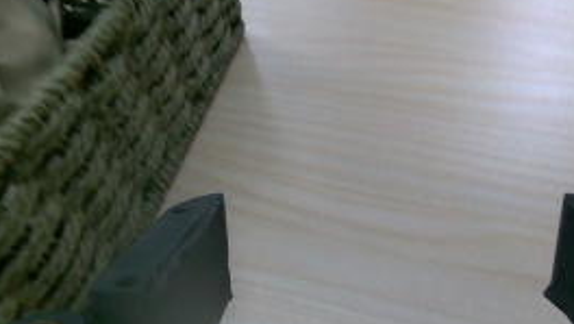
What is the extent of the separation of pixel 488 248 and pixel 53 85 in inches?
5.93

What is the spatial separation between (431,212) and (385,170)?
28 mm

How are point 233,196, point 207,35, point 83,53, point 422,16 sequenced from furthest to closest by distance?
point 422,16
point 207,35
point 233,196
point 83,53

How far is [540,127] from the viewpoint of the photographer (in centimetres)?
20.3

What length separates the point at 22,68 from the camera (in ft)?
0.68

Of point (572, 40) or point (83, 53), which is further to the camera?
point (572, 40)

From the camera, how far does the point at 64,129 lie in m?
0.14

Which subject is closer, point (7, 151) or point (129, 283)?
point (129, 283)

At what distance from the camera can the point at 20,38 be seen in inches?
8.58

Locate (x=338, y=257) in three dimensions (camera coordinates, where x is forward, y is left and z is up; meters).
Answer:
(0.174, -0.019, -0.036)

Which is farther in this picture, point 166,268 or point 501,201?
point 501,201

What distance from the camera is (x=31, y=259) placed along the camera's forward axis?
13.7 centimetres

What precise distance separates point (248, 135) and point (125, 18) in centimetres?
7.4

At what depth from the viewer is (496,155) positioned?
0.640 feet

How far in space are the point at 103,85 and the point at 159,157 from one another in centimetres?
4.4

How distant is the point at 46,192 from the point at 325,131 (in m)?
0.12

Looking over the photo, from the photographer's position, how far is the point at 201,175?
0.686 feet

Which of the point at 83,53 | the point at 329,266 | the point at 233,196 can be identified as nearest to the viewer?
the point at 83,53

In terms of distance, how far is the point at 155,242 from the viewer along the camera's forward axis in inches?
3.15

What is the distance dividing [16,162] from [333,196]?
0.355ft

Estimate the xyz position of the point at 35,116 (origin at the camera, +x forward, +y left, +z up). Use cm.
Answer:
(13.6, 6.6, 1.2)

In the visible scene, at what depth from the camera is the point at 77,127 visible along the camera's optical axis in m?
0.15

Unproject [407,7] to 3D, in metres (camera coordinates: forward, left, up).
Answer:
(0.276, -0.071, 0.090)
